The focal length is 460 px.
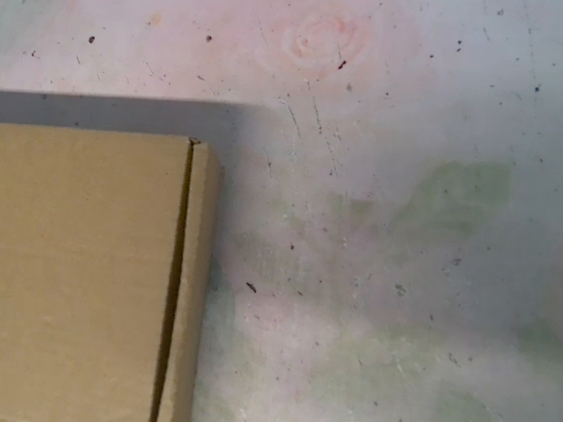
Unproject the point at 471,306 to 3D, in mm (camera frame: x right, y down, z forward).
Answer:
(75, 36, 206)

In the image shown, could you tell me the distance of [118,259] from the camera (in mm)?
178

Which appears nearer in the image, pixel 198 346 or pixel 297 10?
pixel 198 346

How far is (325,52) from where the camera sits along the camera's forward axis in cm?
22.7

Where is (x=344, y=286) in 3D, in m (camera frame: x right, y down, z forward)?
(0.025, 0.031, 0.210)

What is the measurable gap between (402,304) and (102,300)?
4.88 inches

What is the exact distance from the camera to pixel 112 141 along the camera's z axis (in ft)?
0.61

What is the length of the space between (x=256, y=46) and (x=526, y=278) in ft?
0.50

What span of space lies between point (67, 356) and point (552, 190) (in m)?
0.21

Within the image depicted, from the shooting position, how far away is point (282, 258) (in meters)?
0.21

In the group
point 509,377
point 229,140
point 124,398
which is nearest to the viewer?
point 124,398

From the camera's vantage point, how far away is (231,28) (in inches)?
9.19

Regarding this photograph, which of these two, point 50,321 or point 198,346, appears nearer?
point 50,321

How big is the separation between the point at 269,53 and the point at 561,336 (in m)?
0.17

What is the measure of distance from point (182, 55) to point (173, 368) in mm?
146

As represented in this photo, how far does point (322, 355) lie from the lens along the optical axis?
0.678 ft

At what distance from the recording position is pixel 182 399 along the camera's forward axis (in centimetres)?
18.2

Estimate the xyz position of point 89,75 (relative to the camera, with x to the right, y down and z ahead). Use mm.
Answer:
(-105, -69, 237)

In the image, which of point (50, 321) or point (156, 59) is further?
point (156, 59)

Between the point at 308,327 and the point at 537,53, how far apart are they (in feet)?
0.49

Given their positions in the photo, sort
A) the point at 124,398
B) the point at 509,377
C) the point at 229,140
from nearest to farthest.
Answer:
the point at 124,398
the point at 509,377
the point at 229,140

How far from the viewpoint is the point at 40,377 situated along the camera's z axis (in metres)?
0.17

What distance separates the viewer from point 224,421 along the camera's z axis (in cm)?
20.5
